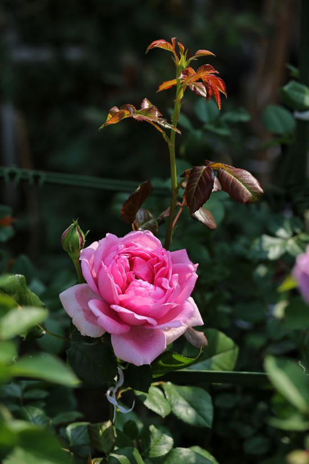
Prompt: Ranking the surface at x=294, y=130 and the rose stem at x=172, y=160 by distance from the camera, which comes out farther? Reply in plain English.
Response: The surface at x=294, y=130 is deeper.

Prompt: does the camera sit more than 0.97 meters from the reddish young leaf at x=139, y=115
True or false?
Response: false

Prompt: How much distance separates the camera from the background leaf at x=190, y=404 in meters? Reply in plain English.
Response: That's 0.63 meters.

